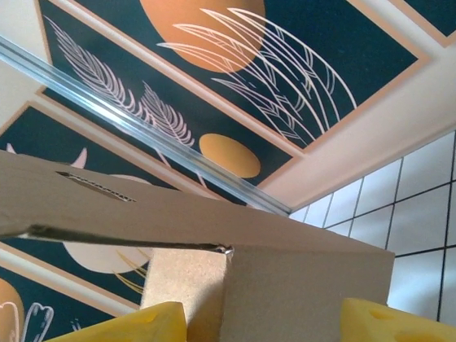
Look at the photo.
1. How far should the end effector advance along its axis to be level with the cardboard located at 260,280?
0.4 inches
